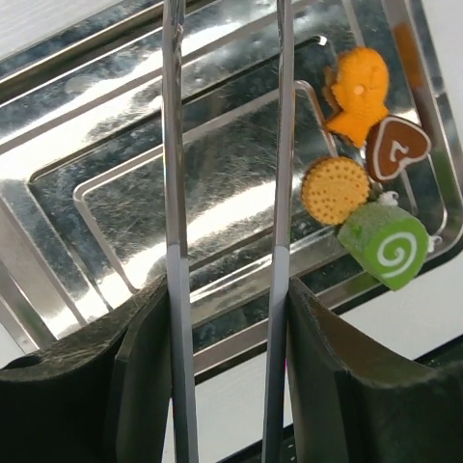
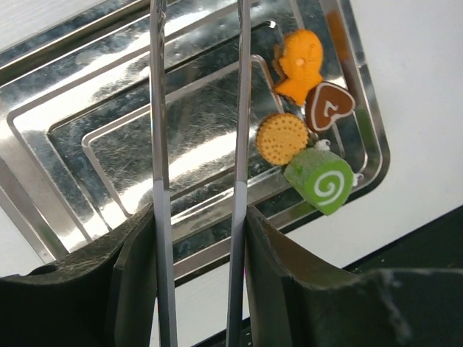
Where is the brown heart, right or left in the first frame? right
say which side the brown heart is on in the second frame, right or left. right
